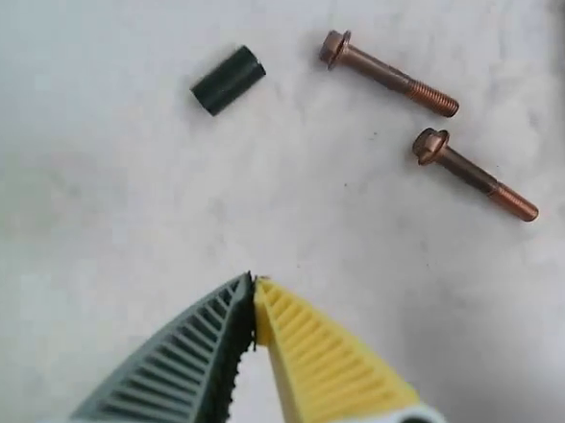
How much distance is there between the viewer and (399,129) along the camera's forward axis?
0.809 ft

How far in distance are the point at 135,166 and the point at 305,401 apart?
0.641ft

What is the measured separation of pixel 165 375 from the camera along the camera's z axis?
0.295 ft

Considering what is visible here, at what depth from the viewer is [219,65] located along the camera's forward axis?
237 millimetres

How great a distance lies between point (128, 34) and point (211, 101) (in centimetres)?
6.9

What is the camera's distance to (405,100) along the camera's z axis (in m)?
0.25

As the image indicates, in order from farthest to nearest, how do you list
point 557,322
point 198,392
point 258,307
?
point 557,322 > point 258,307 > point 198,392

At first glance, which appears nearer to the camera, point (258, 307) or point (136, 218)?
point (258, 307)

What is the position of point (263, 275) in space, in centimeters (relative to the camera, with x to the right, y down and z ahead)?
(-1.1, 3.7, 24.7)

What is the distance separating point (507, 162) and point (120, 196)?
220 mm

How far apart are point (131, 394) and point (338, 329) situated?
4.9 centimetres

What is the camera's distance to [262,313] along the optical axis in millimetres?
120

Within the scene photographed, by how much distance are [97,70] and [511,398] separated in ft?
0.99

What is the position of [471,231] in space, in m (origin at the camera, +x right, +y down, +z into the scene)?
(0.107, 0.011, 0.246)

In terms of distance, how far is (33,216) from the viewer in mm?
248

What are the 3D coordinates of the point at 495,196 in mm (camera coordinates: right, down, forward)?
(115, -8, 235)

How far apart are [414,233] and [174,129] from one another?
149mm

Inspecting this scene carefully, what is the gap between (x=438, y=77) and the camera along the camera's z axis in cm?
24.7

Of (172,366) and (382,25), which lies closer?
(172,366)

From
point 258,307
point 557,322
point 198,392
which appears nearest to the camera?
point 198,392

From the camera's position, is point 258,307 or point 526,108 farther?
point 526,108

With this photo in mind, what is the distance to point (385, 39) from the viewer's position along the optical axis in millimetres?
248

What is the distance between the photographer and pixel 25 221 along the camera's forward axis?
0.815 feet
